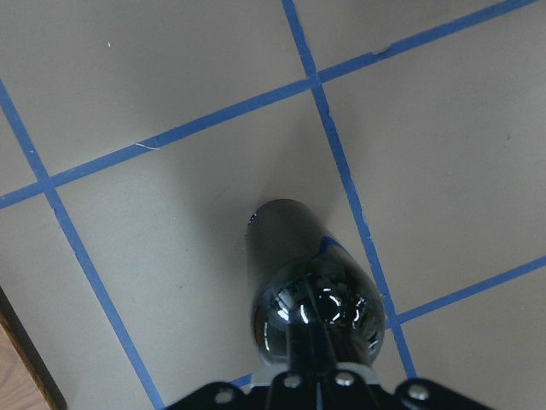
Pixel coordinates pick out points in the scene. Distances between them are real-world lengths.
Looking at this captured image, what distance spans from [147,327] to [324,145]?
23.1 centimetres

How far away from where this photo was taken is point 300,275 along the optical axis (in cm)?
19.4

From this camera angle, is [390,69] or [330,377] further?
[390,69]

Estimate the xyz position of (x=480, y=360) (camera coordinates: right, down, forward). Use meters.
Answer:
(0.209, 0.157, 0.401)

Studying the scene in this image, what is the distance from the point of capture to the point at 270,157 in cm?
34.3

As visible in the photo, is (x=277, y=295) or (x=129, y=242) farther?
(x=129, y=242)

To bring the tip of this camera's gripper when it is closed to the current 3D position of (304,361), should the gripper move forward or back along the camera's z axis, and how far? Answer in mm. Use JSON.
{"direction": "back", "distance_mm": 33}

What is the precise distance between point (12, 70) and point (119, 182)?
0.119 meters

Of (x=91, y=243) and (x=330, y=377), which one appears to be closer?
(x=330, y=377)

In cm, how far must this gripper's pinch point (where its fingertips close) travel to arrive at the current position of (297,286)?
3.5

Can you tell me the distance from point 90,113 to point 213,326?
215 millimetres

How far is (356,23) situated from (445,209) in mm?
183

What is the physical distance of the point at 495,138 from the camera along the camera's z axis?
0.357 metres

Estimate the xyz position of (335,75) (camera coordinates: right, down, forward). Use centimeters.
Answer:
(5.1, -11.1, 33.4)

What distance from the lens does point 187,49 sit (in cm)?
32.0

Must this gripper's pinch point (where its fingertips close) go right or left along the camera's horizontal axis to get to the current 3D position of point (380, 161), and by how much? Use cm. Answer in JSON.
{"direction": "right", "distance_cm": 8.1}

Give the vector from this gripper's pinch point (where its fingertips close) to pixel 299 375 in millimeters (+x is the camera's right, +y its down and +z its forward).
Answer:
(-5, -8, -44)

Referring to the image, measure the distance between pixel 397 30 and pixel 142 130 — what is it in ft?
0.752

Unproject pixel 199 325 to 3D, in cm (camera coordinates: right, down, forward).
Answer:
(-7.1, 11.1, 36.8)

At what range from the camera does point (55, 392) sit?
36.9 cm

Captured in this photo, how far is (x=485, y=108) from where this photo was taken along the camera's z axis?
351 mm

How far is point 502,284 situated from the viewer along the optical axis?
0.387 meters

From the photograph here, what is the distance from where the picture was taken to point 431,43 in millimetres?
336

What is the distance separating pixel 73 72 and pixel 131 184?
10.0cm

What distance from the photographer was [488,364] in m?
0.403

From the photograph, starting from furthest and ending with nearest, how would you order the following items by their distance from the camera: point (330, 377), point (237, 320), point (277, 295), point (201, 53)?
point (237, 320)
point (201, 53)
point (277, 295)
point (330, 377)

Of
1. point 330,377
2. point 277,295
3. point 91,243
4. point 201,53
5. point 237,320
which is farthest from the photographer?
point 237,320
